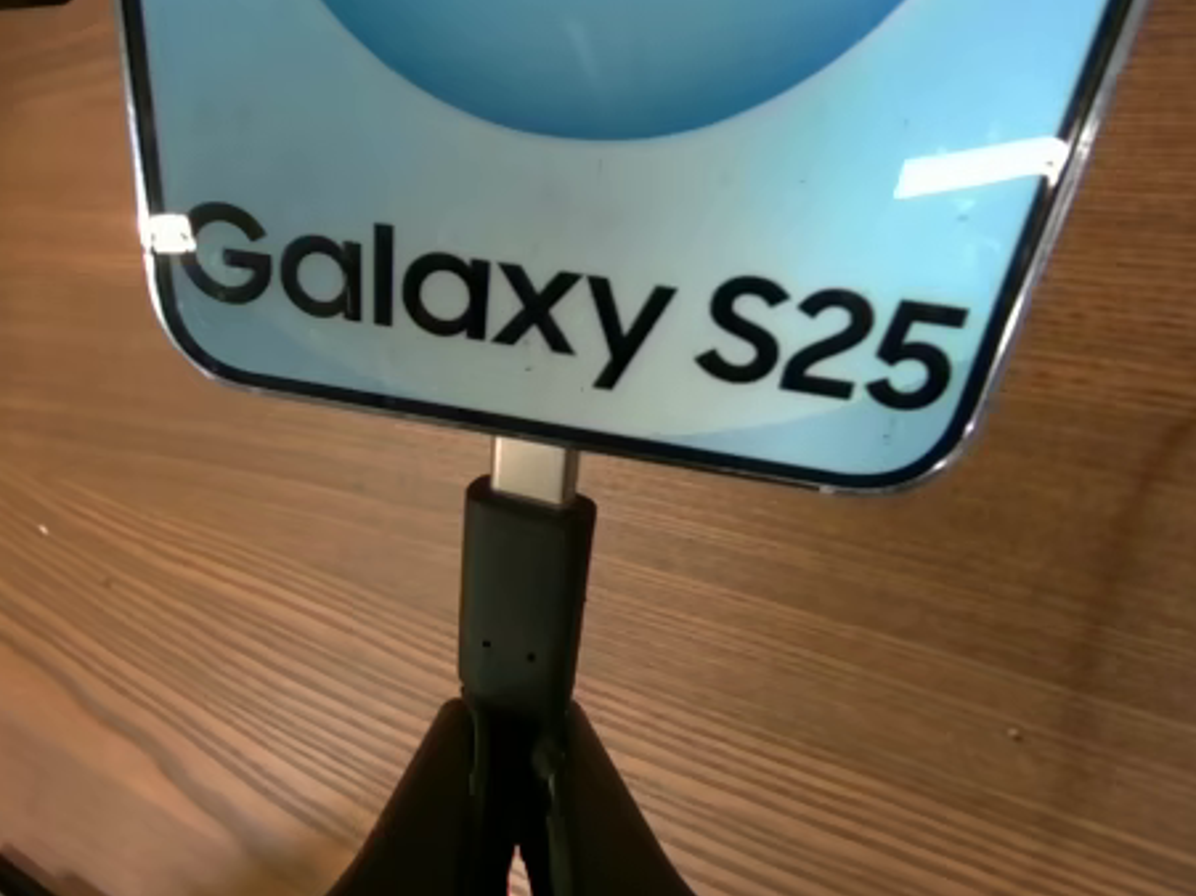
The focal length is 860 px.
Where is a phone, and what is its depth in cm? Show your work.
Location: (613, 200)
Opposite edges: (141, 218), (1062, 218)
Span in pixels = 1062 - 141 = 921 px
Actual span ≈ 6.9 cm
Depth = focal length × actual span / span in pixels = 860 × 6.9 / 921 = 6.4 cm
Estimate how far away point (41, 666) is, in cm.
50.0
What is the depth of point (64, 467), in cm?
49.5
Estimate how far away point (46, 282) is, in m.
0.513
